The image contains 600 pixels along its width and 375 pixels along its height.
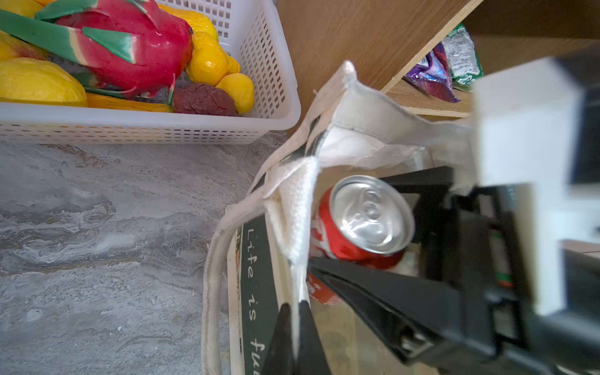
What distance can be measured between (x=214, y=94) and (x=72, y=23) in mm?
136

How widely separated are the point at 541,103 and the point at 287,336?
0.10 m

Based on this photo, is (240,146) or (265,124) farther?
(240,146)

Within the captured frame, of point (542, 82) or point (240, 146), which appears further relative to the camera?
point (240, 146)

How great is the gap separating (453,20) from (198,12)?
0.36 metres

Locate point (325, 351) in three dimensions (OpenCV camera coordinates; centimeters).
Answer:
(4.5, 20.7, 29.5)

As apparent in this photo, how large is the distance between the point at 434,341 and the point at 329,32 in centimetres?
30.2

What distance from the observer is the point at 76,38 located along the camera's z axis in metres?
0.21

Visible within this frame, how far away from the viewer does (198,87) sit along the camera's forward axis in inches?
10.30

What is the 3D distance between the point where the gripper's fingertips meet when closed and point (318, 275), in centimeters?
4.6

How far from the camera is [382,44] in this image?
0.20 metres

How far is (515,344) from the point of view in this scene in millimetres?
86

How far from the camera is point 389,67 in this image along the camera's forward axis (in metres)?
0.20

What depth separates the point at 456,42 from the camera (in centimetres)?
31.3

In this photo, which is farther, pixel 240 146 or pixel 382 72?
pixel 240 146

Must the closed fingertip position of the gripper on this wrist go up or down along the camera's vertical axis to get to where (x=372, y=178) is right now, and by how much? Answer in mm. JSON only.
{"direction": "up", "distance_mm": 60}

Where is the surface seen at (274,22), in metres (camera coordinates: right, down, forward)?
(-0.028, -0.235, 0.308)

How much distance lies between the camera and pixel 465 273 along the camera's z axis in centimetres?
10.0

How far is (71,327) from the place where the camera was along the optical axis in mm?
204

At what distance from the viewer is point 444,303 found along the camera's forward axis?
91 millimetres

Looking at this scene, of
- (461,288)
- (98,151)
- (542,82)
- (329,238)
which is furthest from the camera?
(98,151)

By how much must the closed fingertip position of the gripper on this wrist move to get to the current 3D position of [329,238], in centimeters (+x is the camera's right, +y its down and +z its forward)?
(2.3, -2.5, 3.5)

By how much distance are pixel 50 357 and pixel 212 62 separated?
0.35 m

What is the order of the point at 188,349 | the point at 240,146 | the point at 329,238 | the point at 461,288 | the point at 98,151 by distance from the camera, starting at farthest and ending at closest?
the point at 240,146
the point at 98,151
the point at 188,349
the point at 329,238
the point at 461,288

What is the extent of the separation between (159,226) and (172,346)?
0.416 feet

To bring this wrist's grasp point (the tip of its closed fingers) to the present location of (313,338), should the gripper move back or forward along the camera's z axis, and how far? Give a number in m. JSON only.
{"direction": "back", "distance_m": 0.023}

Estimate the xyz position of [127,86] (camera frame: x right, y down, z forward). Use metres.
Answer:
(-0.196, -0.119, 0.249)
